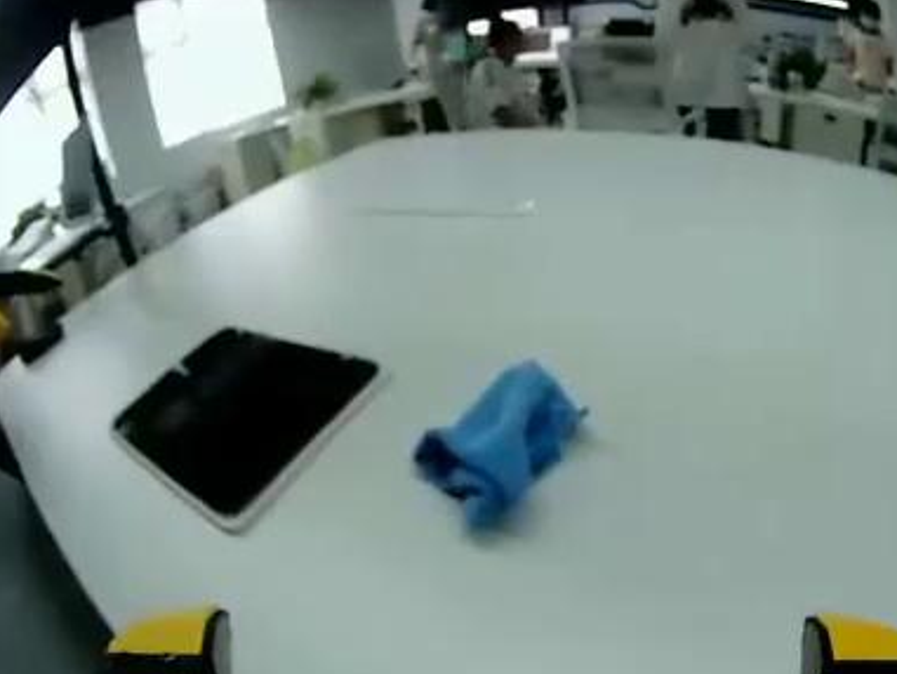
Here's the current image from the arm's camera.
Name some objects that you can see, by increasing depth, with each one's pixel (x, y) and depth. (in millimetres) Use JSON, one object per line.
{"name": "blue cloth", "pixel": [521, 425], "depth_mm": 262}
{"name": "black tablet", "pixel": [227, 425], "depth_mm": 326}
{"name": "gray chair", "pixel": [608, 83], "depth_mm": 1682}
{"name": "green potted plant", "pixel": [804, 62], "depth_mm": 2144}
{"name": "green potted plant", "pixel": [321, 90], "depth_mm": 4004}

